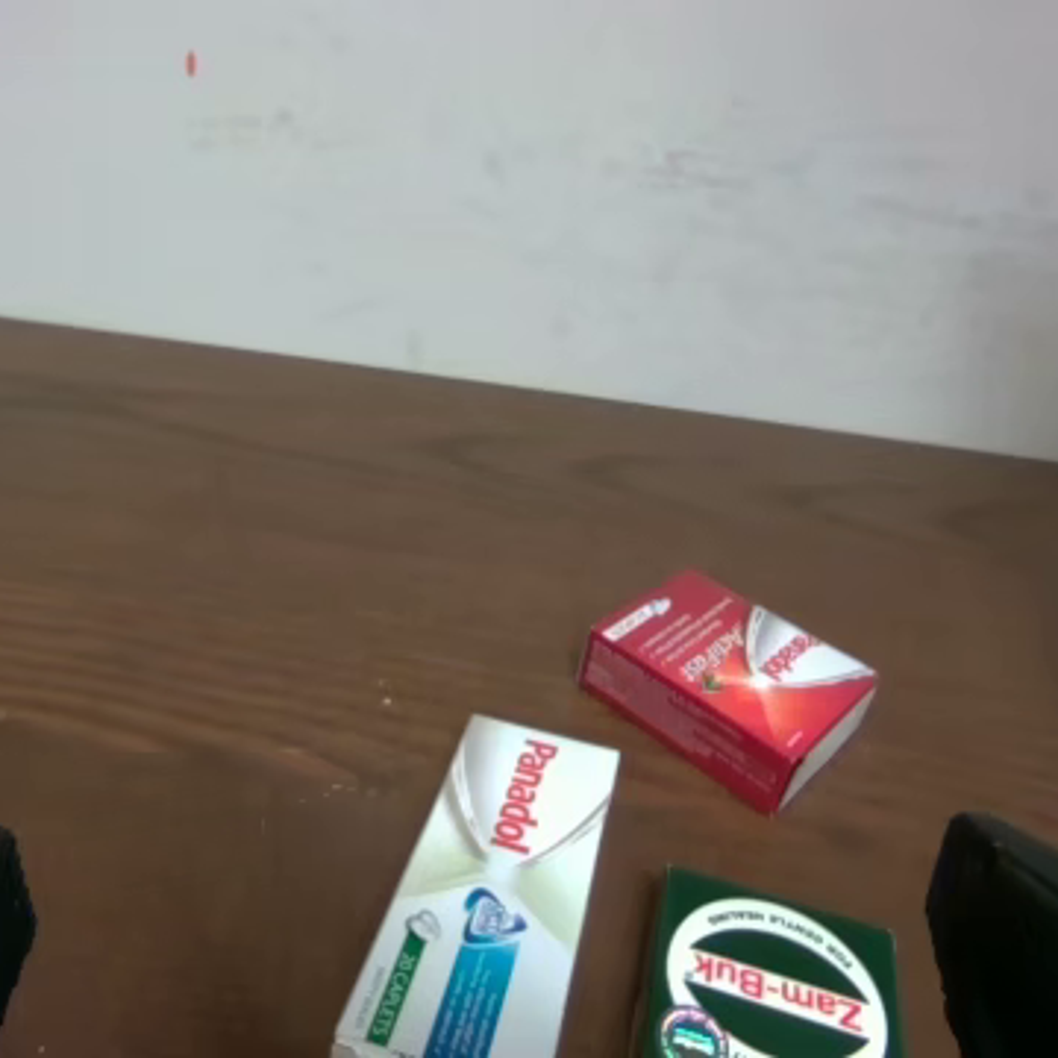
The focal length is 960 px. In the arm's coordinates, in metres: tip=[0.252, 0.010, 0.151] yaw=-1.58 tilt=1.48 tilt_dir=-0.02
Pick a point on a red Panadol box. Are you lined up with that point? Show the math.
Red Panadol box: at (747, 692)
Where the gripper would land, going straight down: below the image
Gap right in the image ≈ 0.121 m
Gap up in the image ≈ 0.194 m
Image right, in the arm's axes = (cos(yaw), sin(yaw)) = (cos(-1.58), sin(-1.58)) = (-0.009, -1.000)
Image up, in the arm's axes = (-sin(yaw), cos(yaw)) = (1.000, -0.009)
Move = gap right × image right + gap up × image up = 0.121 × (-0.009, -1.000) + 0.194 × (1.000, -0.009) = (0.193, -0.123) m
Target = tip + move = (0.252, 0.010) + (0.193, -0.123) = (0.445, -0.113) m
Length of the move = √(0.193² + (-0.123)²) = 0.229 m
Lined up (within 0.02 m)? 0.229 ≥ 0.02, so no
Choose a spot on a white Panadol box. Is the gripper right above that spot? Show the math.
White Panadol box: at (459, 997)
Where the gripper would land, going straight down: below the image
Gap right in the image ≈ 0.020 m
Gap up in the image ≈ 0.074 m
Image right, in the arm's axes = (cos(yaw), sin(yaw)) = (cos(-1.58), sin(-1.58)) = (-0.009, -1.000)
Image up, in the arm's axes = (-sin(yaw), cos(yaw)) = (1.000, -0.009)
Move = gap right × image right + gap up × image up = 0.020 × (-0.009, -1.000) + 0.074 × (1.000, -0.009) = (0.074, -0.021) m
Target = tip + move = (0.252, 0.010) + (0.074, -0.021) = (0.326, -0.011) m
Length of the move = √(0.074² + (-0.021)²) = 0.077 m
Lined up (within 0.02 m)? 0.077 ≥ 0.02, so no
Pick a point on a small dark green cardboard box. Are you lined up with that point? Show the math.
Small dark green cardboard box: at (774, 985)
Where the gripper would land, going straight down: below the image
Gap right in the image ≈ 0.102 m
Gap up in the image ≈ 0.084 m
Image right, in the arm's axes = (cos(yaw), sin(yaw)) = (cos(-1.58), sin(-1.58)) = (-0.009, -1.000)
Image up, in the arm's axes = (-sin(yaw), cos(yaw)) = (1.000, -0.009)
Move = gap right × image right + gap up × image up = 0.102 × (-0.009, -1.000) + 0.084 × (1.000, -0.009) = (0.083, -0.103) m
Target = tip + move = (0.252, 0.010) + (0.083, -0.103) = (0.335, -0.093) m
Length of the move = √(0.083² + (-0.103)²) = 0.132 m
Lined up (within 0.02 m)? 0.132 ≥ 0.02, so no
